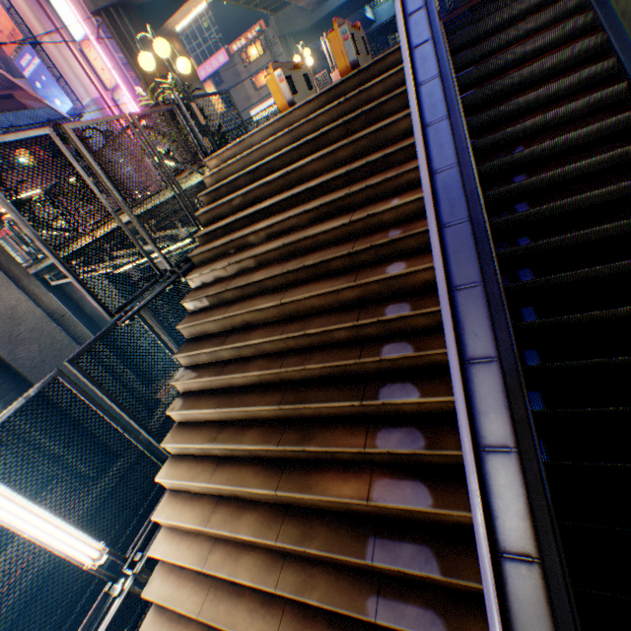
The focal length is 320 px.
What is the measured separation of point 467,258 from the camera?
2402 mm

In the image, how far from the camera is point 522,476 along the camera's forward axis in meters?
1.87

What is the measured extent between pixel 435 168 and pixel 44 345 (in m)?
11.1

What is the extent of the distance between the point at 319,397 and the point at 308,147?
3.76 metres

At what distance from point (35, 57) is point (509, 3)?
34.7 m

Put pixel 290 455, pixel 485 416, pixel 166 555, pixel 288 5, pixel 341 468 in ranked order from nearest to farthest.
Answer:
pixel 485 416, pixel 341 468, pixel 290 455, pixel 166 555, pixel 288 5

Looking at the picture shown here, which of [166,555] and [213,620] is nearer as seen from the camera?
[213,620]

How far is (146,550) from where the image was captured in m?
4.07

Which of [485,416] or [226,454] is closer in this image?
[485,416]

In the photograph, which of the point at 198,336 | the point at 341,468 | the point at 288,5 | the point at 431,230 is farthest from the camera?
the point at 288,5

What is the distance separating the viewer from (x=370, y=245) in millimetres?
3592

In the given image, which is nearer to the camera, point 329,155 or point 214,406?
point 214,406

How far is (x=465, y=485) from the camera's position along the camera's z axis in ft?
8.45

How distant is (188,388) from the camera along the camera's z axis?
4742mm

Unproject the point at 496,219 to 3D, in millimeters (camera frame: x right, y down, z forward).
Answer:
(1975, -1049, 3443)

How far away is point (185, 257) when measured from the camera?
5562mm

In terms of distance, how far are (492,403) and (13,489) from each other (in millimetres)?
4580

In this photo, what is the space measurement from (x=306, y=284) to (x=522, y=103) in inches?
132

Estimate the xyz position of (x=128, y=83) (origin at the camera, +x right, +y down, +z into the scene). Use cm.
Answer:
(-1707, -2122, 2883)

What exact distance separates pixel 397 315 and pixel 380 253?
2.78 ft

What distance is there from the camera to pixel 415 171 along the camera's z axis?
3662 millimetres

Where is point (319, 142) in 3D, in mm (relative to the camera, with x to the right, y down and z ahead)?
(67, -2612, 4762)

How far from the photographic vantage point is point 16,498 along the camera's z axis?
3.22m
